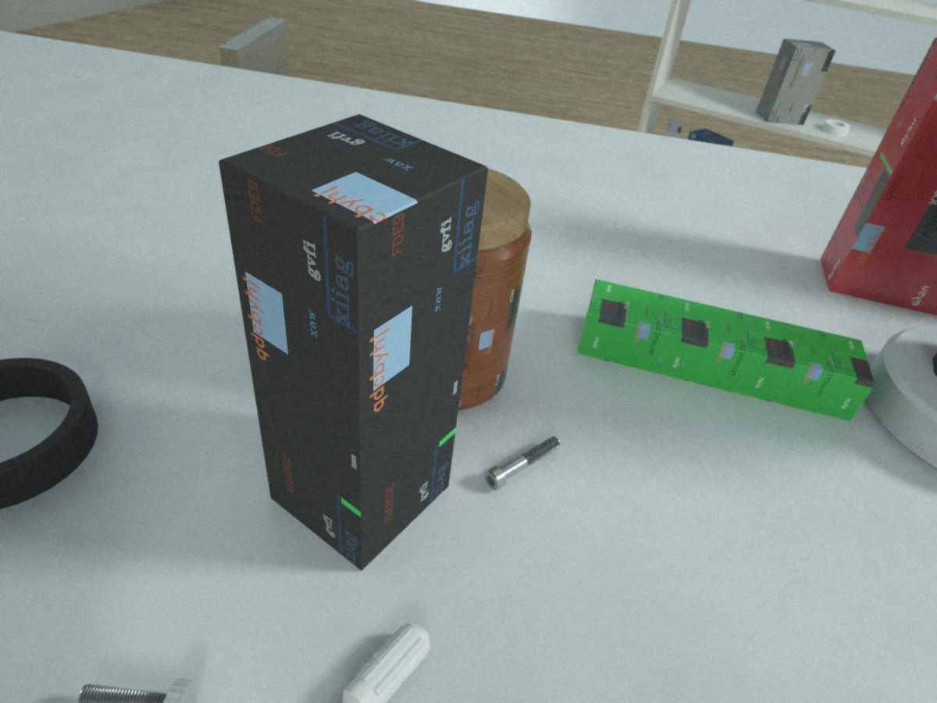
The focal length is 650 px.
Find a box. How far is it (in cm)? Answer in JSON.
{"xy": [355, 319], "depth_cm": 22.3}
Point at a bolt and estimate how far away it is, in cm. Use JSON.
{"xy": [519, 463], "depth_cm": 37.3}
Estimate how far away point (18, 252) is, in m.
0.50
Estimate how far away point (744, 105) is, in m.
1.57
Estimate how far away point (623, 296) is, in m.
0.47
